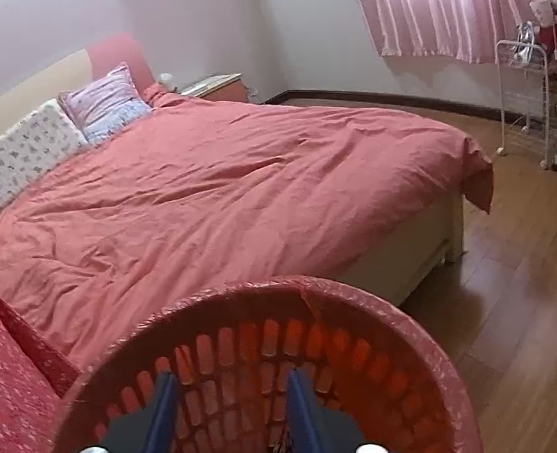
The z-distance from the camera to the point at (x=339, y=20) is 2.44 m.
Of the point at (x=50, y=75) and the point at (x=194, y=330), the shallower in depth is the point at (x=194, y=330).
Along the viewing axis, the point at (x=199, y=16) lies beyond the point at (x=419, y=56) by 0.34 m.
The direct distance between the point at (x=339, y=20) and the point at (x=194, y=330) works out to 2.67 m.
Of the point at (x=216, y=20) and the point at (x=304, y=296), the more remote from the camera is the point at (x=216, y=20).
